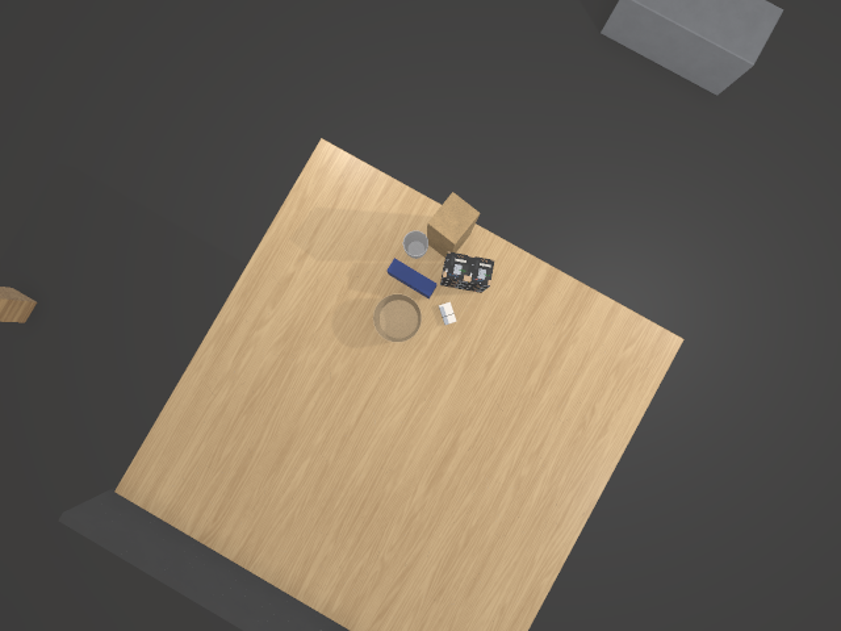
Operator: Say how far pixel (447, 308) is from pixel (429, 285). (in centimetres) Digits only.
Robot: 8.6
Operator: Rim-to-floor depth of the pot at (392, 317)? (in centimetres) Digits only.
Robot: 5.9
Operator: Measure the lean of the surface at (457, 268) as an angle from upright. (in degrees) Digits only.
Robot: 90
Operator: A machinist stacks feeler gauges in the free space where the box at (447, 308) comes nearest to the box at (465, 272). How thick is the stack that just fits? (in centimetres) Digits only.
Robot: 3.7
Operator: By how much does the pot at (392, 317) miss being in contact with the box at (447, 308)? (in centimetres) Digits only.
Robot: 5.1
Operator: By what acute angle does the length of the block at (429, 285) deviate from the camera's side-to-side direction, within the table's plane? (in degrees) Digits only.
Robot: 31
